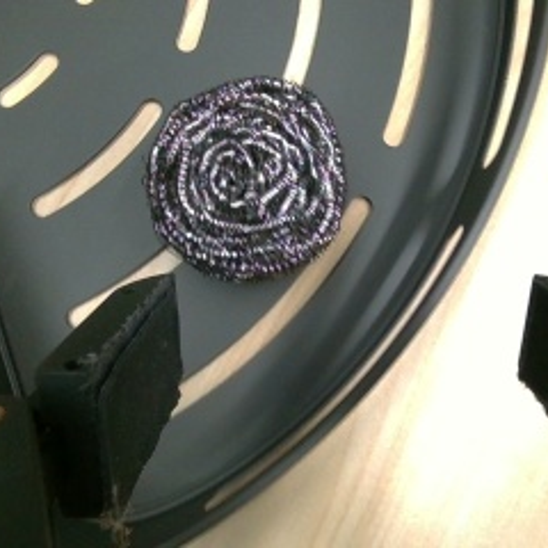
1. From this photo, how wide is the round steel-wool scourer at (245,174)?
~0.054 m
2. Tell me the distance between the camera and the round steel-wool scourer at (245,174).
~0.131 m
